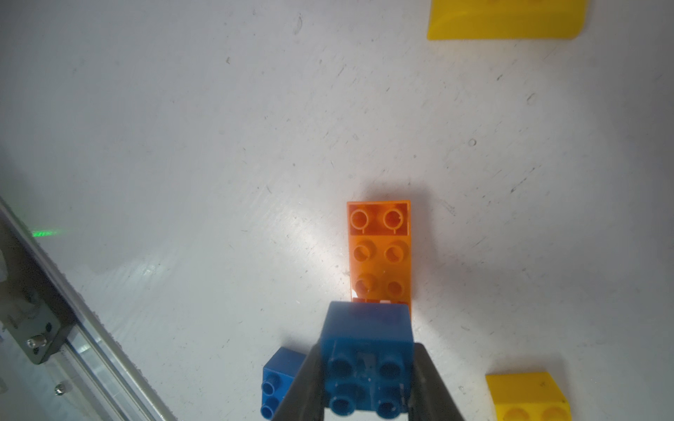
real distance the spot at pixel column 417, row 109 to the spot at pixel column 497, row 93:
0.035 meters.
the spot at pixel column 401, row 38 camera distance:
0.116 meters.
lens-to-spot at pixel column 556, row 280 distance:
0.112 meters.
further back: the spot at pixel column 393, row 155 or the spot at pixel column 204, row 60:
The spot at pixel column 204, row 60.
